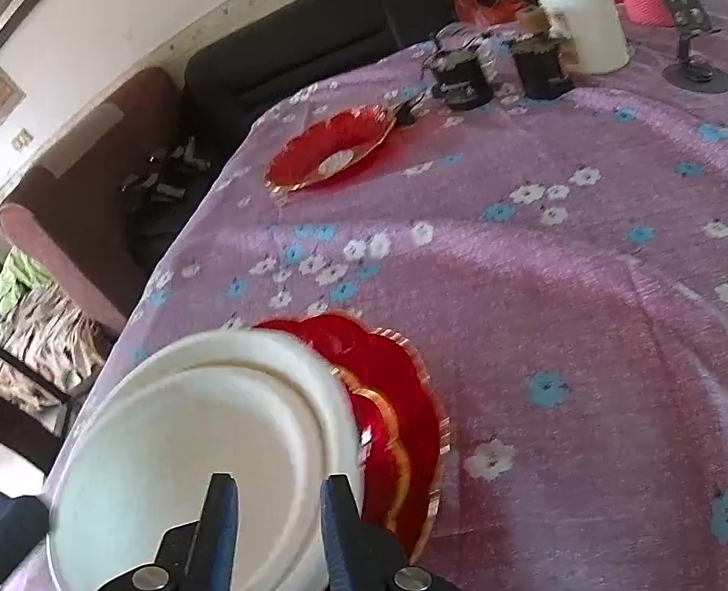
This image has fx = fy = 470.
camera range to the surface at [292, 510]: 15.5 cm
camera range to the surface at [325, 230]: 40.7 cm
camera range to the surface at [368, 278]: 35.7 cm
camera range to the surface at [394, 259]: 36.0 cm
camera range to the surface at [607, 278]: 25.8 cm
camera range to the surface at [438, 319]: 30.0 cm
